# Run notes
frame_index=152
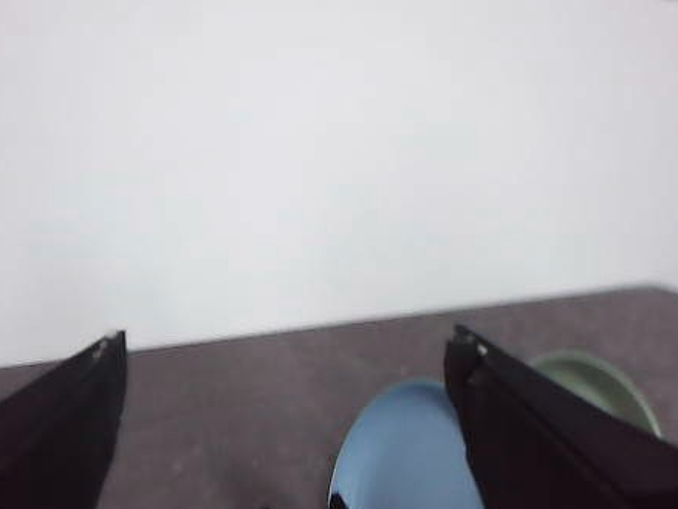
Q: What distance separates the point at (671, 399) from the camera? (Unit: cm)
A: 94.7 cm
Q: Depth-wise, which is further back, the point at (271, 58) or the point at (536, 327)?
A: the point at (536, 327)
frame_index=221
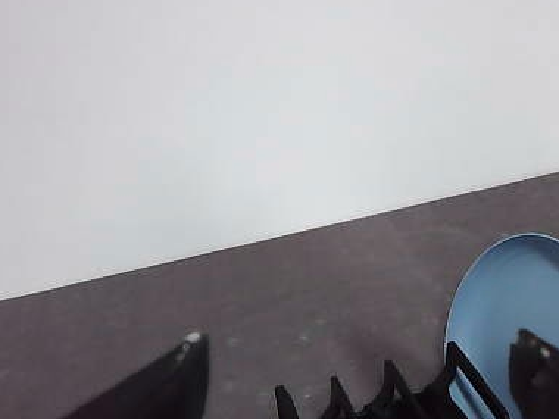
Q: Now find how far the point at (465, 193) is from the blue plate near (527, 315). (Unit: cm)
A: 42.6 cm
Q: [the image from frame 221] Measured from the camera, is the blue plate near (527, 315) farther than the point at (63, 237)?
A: nope
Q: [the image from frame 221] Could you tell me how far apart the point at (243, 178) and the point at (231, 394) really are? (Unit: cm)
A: 31.2 cm
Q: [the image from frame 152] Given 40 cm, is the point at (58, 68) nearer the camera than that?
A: nope
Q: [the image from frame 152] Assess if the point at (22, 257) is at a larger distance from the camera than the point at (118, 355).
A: yep
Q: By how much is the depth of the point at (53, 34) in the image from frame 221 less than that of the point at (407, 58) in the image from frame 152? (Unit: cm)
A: 11.7 cm
